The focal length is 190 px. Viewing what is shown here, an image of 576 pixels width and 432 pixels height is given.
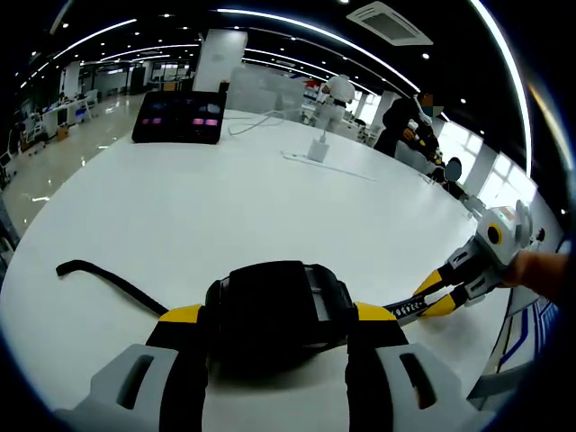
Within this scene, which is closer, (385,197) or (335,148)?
(385,197)

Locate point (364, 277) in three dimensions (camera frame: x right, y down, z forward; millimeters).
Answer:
(101, 73, 211)

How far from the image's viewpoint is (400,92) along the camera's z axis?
3.80 meters

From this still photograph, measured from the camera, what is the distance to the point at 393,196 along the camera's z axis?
0.48 m

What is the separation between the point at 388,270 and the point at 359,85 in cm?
684.2

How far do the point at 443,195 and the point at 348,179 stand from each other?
3.242ft

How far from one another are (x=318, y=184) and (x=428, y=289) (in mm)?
277

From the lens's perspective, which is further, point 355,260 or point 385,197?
point 385,197

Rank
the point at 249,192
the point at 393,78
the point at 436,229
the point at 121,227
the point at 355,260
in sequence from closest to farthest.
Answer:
the point at 121,227
the point at 355,260
the point at 249,192
the point at 436,229
the point at 393,78

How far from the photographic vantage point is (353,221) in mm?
303

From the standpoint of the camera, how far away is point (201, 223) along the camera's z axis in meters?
0.21

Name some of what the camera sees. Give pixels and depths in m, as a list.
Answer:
- small white box (317, 148): 0.456 m

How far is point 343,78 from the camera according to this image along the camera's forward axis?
194.2cm

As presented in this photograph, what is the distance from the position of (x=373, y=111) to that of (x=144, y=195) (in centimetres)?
662.2

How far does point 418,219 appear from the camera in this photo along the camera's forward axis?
41.8 cm

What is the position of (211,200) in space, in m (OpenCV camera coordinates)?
(-0.097, -0.025, 0.245)

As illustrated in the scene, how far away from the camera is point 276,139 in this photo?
553mm

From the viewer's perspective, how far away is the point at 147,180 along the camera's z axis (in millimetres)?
238
